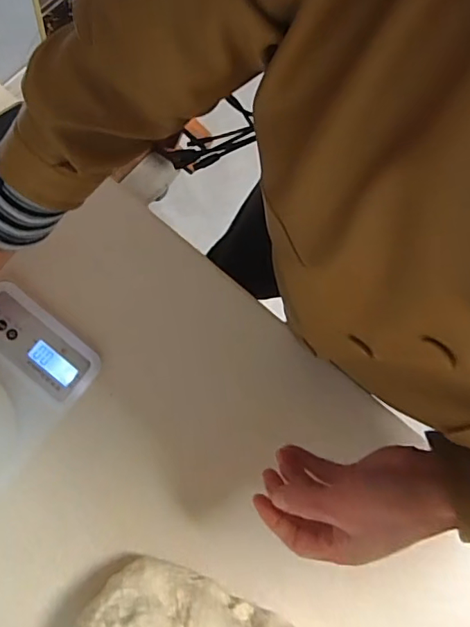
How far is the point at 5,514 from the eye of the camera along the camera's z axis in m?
0.499

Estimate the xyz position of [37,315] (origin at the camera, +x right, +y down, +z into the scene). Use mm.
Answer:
(-212, 0, 500)

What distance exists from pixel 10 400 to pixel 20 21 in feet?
3.501

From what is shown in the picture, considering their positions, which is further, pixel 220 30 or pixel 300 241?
pixel 300 241

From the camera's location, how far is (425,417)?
0.381 metres

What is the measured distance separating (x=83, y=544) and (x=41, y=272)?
27.3cm

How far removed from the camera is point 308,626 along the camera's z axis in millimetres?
562

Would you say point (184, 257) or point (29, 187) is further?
point (184, 257)

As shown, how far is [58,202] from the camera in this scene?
0.346 m

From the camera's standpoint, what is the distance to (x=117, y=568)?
0.515 m

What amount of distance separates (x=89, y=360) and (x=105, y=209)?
0.162 meters

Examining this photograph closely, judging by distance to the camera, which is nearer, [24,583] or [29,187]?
[29,187]

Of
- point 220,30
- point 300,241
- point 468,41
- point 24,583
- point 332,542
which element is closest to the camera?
point 468,41

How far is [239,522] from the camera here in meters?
0.558

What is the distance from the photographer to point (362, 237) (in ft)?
0.874

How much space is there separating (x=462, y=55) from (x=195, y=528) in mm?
489

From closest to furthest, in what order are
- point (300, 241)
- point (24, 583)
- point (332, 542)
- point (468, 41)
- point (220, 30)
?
point (468, 41) < point (220, 30) < point (300, 241) < point (332, 542) < point (24, 583)

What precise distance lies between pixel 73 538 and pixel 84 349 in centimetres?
18.3

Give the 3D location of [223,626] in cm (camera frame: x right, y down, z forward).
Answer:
(-2.0, 25.7, 47.9)

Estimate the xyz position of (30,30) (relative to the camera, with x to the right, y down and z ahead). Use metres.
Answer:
(-0.539, -0.755, 1.130)

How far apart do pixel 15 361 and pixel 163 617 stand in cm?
25.8

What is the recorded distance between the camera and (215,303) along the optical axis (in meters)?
0.558

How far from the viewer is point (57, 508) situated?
0.507 meters
